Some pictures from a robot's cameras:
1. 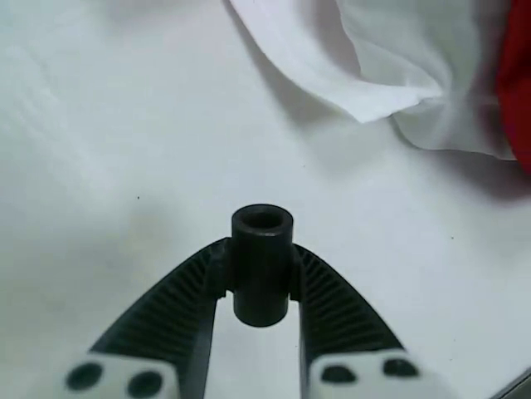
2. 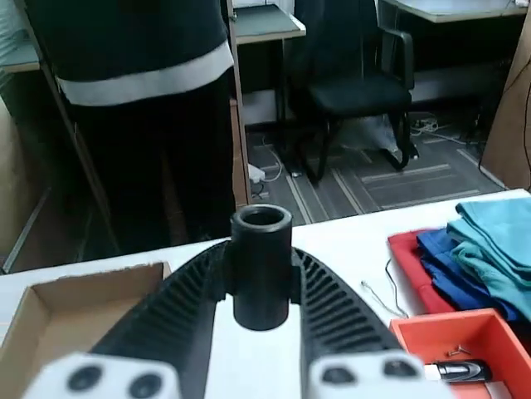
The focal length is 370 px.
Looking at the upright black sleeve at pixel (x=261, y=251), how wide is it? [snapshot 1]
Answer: about 2.2 cm
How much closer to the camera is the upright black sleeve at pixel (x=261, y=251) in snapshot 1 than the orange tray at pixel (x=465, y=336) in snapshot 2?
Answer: 23.8 cm
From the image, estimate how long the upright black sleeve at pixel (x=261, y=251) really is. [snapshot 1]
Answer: about 4.4 cm
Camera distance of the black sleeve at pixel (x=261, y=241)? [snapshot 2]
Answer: about 12.7 cm
